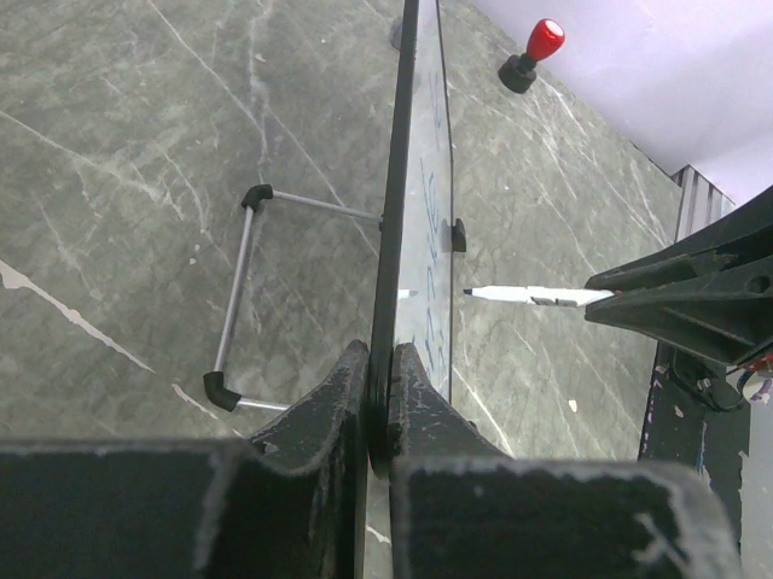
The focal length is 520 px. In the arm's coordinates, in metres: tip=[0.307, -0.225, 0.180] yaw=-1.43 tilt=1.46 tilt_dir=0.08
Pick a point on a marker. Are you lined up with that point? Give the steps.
Marker: at (545, 296)
Where the gripper would land if it went straight down: (385, 353)
Gap right in the picture ≈ 0.115 m
Gap up in the picture ≈ 0.082 m
Picture right, in the arm's axes = (cos(yaw), sin(yaw)) = (cos(-1.43), sin(-1.43)) = (0.140, -0.990)
Picture up, in the arm's axes = (-sin(yaw), cos(yaw)) = (0.990, 0.140)
Move = gap right × picture right + gap up × picture up = 0.115 × (0.140, -0.990) + 0.082 × (0.990, 0.140) = (0.097, -0.102) m
New position = tip + move = (0.307, -0.225) + (0.097, -0.102) = (0.404, -0.327) m
Distance to move = √(0.097² + (-0.102)²) = 0.141 m
Lined up (within 0.02 m)? 0.141 ≥ 0.02, so no
